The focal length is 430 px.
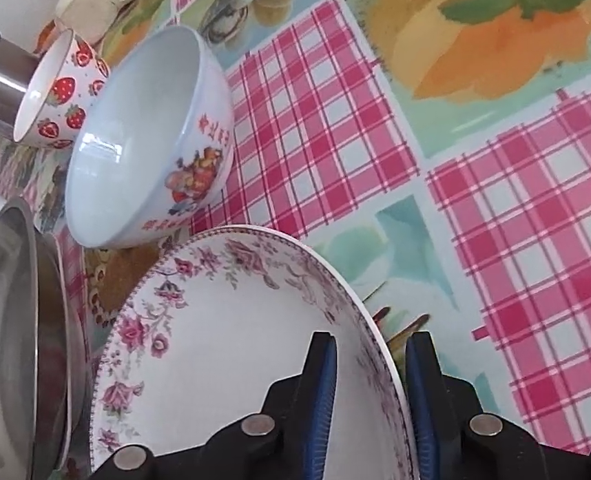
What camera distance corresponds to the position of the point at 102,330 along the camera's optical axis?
0.256 m

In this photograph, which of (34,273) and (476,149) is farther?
(34,273)

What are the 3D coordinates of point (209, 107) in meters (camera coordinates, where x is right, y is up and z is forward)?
(-0.035, 0.052, 0.159)

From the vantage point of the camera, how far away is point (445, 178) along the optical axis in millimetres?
143

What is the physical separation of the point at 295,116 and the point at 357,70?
0.121 ft

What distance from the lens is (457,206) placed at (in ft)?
0.454

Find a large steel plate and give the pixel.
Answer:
(3,368)

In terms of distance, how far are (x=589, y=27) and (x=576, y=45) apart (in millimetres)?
12

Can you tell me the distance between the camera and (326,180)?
0.174 metres

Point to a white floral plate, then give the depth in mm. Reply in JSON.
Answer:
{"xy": [220, 355], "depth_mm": 163}

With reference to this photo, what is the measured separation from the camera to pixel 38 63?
49.6 cm

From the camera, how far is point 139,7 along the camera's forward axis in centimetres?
37.3

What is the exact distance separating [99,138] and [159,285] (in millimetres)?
108

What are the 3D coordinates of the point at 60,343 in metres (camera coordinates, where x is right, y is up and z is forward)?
(-0.138, -0.059, 0.213)

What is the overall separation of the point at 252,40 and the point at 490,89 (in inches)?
6.00

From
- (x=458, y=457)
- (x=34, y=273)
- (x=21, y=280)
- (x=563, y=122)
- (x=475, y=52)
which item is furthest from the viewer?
(x=21, y=280)

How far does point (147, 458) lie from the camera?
0.236ft

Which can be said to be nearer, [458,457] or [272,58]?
[458,457]

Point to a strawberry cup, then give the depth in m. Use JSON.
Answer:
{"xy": [58, 93], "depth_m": 0.291}

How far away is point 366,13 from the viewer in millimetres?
186
